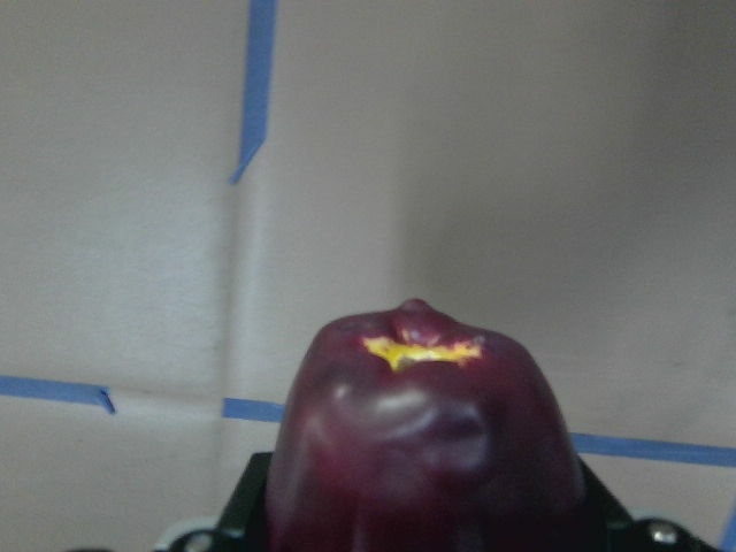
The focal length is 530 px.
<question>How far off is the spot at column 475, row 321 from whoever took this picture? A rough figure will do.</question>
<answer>Roughly 0.23 meters.</answer>
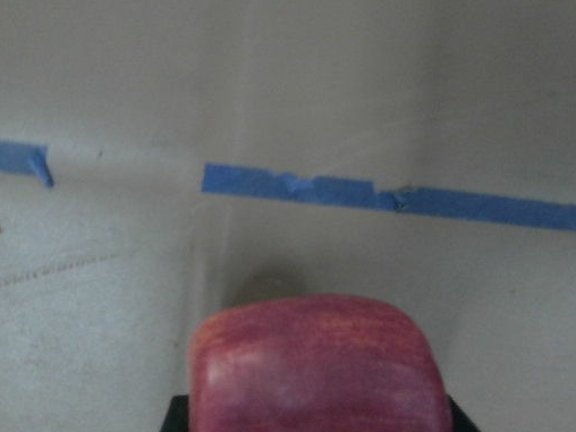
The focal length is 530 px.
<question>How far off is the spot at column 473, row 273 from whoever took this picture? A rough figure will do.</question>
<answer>Roughly 0.20 meters.</answer>
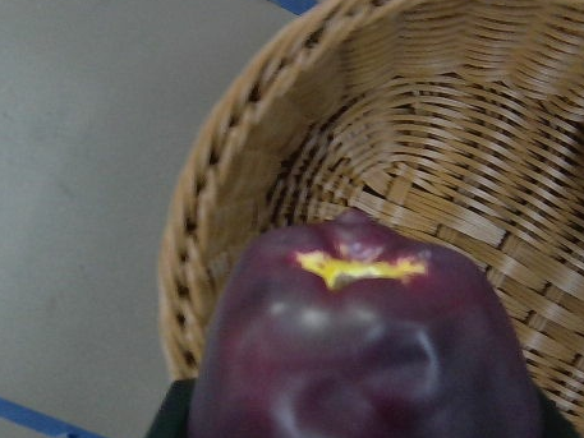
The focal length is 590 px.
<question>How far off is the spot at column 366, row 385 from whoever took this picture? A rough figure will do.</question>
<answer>Roughly 0.14 meters.</answer>
